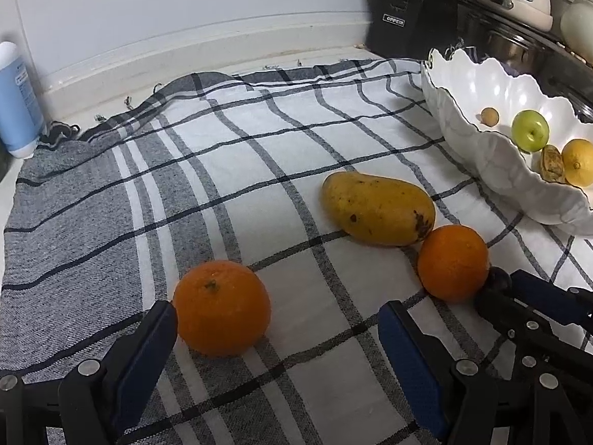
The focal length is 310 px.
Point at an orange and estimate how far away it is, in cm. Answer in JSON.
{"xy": [220, 299], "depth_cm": 13.1}
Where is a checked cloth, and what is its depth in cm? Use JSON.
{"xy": [299, 436], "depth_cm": 12.1}
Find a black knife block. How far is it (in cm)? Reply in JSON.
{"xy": [421, 23], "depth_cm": 36.8}
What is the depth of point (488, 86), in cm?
30.7
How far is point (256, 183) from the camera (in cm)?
23.3
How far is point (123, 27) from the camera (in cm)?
29.9
